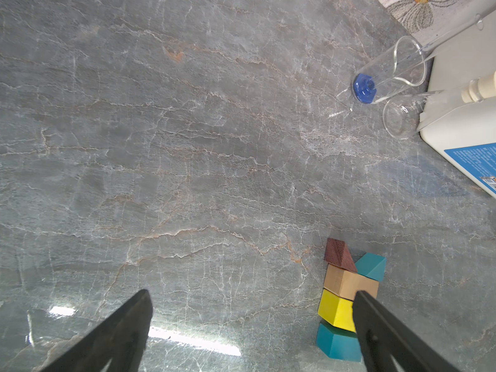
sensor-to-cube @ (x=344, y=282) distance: 24.3 cm.
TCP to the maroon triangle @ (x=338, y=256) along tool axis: 12.4 cm.
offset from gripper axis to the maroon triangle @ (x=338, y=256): Right by 10.7 cm, down by 9.7 cm.
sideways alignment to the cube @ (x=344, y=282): Right by 11.1 cm.
